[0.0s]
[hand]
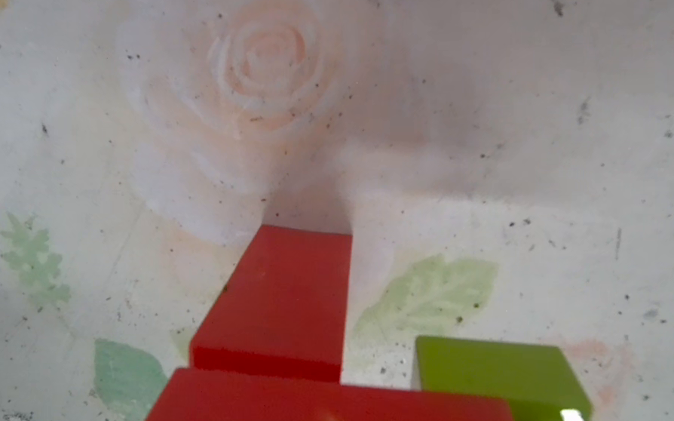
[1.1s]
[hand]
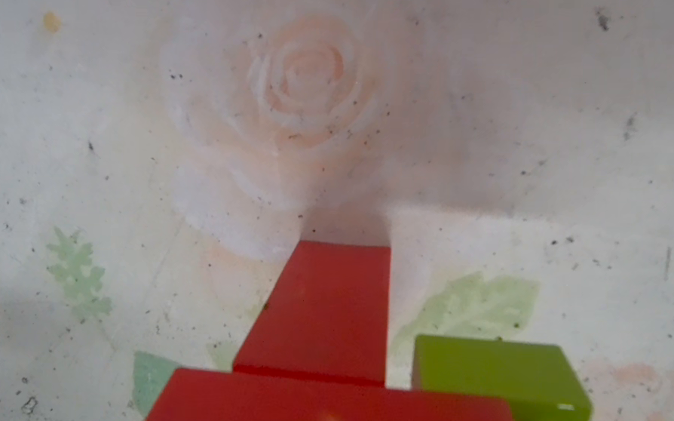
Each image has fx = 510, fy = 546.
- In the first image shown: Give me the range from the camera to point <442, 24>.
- 157 mm
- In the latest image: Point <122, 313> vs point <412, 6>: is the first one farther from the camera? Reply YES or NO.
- YES
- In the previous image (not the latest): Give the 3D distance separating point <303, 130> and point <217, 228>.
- 45 mm
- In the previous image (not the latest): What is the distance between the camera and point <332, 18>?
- 159 mm
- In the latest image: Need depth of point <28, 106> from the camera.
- 177 mm
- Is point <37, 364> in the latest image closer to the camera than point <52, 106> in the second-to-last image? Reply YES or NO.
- NO
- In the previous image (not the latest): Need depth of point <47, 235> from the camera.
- 182 mm
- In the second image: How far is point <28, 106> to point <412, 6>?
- 135 mm
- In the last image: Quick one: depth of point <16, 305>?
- 197 mm
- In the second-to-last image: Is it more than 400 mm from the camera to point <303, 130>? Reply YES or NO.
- NO
